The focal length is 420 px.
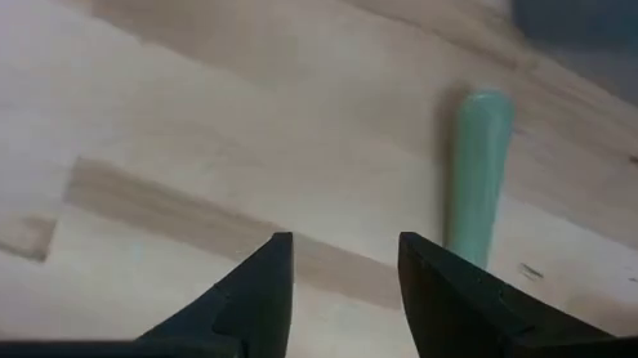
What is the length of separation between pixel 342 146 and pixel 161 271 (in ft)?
0.277

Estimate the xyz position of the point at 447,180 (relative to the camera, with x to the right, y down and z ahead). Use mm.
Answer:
(50, 1, 162)

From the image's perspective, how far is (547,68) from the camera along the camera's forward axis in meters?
0.154

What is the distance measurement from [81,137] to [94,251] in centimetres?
4.4

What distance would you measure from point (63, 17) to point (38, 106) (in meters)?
0.031

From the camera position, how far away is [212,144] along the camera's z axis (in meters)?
0.150

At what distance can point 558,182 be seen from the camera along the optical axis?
0.166m

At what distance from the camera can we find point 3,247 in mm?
153

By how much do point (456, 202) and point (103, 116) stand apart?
134 millimetres

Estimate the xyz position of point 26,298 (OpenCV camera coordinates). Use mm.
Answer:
(-113, 46, 159)

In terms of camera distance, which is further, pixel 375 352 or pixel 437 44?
pixel 375 352

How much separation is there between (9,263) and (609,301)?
0.812ft

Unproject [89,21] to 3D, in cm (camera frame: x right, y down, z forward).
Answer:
(-7.5, -5.2, 13.6)

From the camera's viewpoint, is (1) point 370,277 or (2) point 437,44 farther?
(1) point 370,277

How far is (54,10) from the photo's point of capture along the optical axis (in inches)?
5.27

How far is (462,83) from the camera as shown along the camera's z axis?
15.2 cm

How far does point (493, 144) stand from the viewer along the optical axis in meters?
0.155

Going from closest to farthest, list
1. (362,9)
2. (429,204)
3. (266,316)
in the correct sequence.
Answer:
1. (266,316)
2. (362,9)
3. (429,204)

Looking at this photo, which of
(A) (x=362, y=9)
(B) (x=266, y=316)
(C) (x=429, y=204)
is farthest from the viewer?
(C) (x=429, y=204)

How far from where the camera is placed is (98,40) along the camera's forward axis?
5.42 inches

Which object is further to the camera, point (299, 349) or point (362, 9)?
point (299, 349)

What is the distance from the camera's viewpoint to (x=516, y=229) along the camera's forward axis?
170mm

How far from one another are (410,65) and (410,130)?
2.3cm
